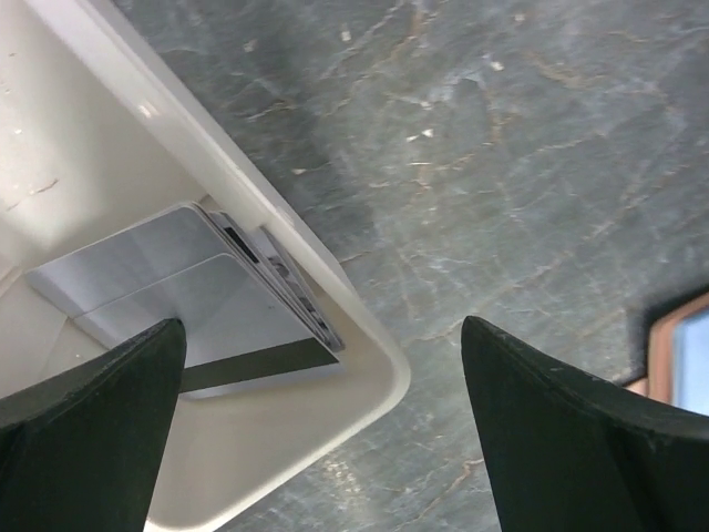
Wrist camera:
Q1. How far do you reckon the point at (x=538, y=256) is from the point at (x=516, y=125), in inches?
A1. About 2.3 inches

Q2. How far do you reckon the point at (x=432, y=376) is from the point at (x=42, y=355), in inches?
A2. About 6.2 inches

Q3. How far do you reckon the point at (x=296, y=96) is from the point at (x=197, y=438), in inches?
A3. About 4.7 inches

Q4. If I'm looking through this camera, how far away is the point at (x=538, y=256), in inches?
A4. About 8.0 inches

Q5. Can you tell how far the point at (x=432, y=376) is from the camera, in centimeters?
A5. About 22.2 centimeters

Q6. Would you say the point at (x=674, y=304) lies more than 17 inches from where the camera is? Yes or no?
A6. No

